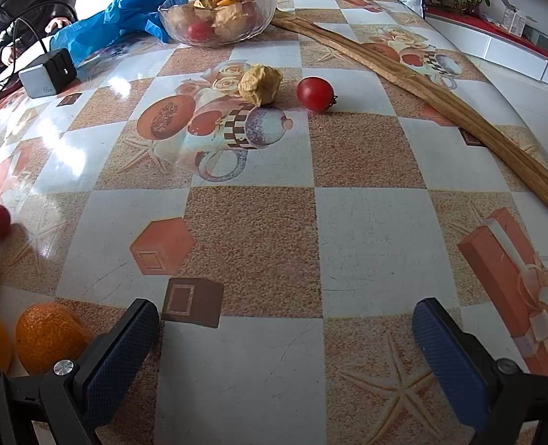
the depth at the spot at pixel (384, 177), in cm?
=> Around 15.3 centimeters.
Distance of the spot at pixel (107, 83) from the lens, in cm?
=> 23.4 centimeters.
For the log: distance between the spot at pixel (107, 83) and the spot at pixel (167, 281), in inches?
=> It's about 8.8 inches.
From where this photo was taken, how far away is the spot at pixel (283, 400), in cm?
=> Somewhere near 9.5 centimeters.
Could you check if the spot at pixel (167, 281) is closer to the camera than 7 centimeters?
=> No
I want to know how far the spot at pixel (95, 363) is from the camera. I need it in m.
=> It's about 0.068 meters away.
